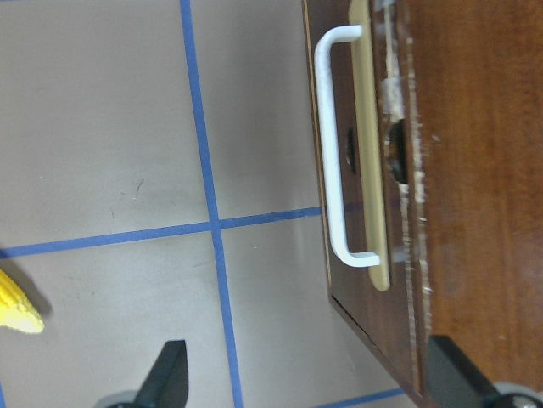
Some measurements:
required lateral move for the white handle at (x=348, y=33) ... Right.
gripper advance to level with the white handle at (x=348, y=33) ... 12.5 centimetres.
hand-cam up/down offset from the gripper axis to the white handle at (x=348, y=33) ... 16.0 centimetres up.
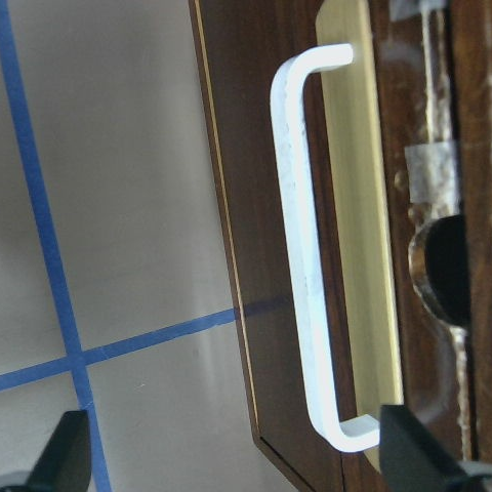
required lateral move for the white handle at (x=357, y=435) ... Right.
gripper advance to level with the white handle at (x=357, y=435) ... 4.1 centimetres.
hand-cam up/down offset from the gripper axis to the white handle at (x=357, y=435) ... 2.7 centimetres down.
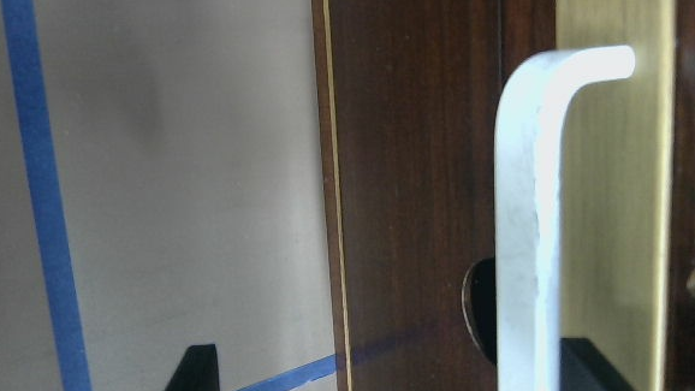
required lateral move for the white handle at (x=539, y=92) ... Right.
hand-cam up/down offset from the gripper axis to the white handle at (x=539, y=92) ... 7.5 centimetres up.
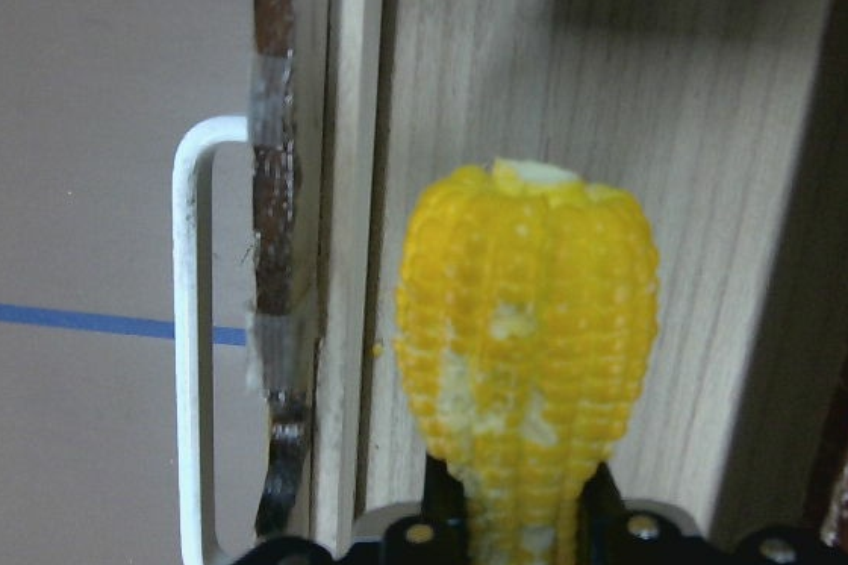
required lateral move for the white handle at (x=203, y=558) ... Left.
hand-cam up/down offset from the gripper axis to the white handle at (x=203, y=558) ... 7.0 centimetres down.
